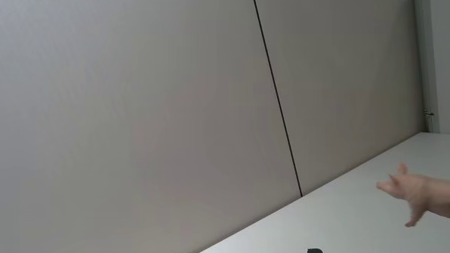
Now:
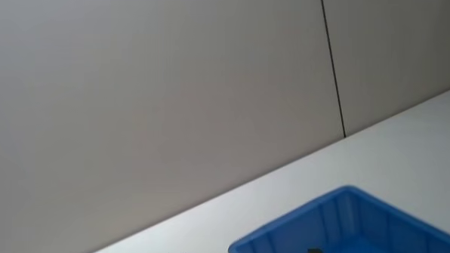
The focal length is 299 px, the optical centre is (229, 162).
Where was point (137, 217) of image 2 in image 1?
out of view
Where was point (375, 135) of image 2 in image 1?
[329, 194]
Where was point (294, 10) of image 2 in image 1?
[243, 76]
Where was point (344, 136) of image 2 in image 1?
[301, 195]
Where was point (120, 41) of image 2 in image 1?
[55, 109]
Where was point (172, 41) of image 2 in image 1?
[115, 107]
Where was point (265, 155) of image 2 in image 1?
[219, 221]
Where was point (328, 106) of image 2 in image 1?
[282, 166]
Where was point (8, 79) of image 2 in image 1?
out of view
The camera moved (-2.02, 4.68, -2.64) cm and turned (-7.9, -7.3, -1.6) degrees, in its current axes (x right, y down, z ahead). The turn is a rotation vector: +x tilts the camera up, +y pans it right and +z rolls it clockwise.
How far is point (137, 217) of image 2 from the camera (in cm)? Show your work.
In image 1: out of view, so can't triangulate
Depth ≈ 53.2 cm
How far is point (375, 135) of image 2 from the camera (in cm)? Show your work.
In image 1: (329, 194)
Lens distortion: small
Corrected for the turn = (329, 194) rotated by (7.9, 7.3, 1.6) degrees = (372, 157)
Shift in y = 157 − 135 = 22 px
Pixels from centre = 157 − 162 = -5 px
Depth = (focal length × move down − pixels from centre × move ahead) ÷ shift = (299 × 4.68 − (-5) × (-2.64)) ÷ 22 = (1399.32 − 13.2) ÷ 22 = 1386.12 ÷ 22 = 63.0 cm
